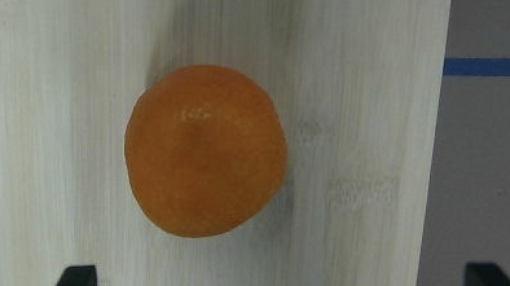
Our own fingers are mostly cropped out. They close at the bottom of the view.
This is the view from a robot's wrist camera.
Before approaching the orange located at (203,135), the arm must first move 0.022 m left and 0.024 m up.
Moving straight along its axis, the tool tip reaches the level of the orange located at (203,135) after 0.070 m.
